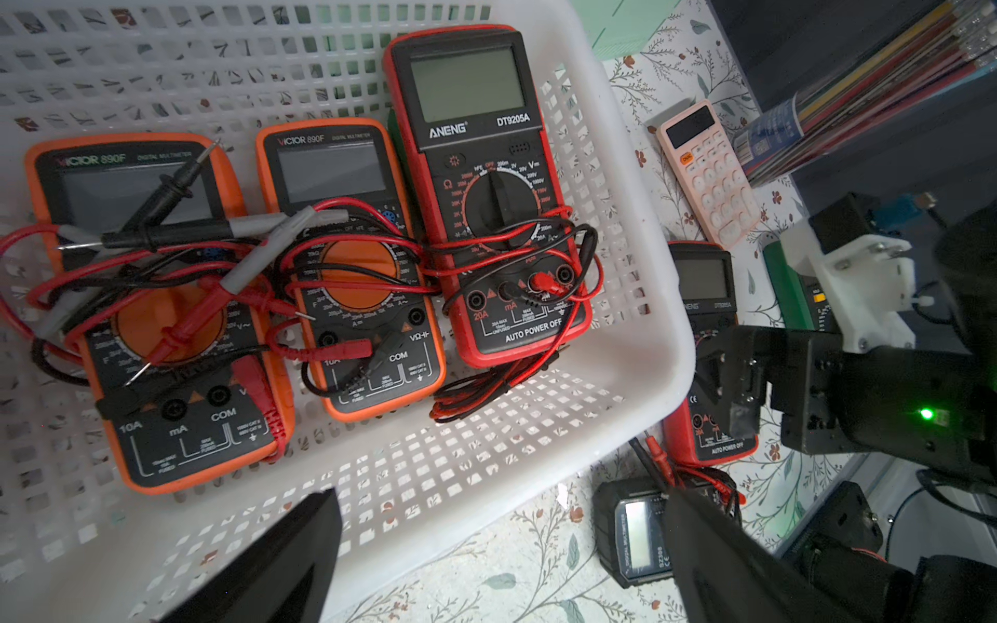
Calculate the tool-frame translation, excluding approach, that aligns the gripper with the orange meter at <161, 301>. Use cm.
16.7 centimetres to the left and 1.4 centimetres up
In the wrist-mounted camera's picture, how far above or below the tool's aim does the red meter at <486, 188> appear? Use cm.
5.5 centimetres up
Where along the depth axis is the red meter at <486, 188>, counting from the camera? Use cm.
20.8 centimetres
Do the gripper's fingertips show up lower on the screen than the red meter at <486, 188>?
yes
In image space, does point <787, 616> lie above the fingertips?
no
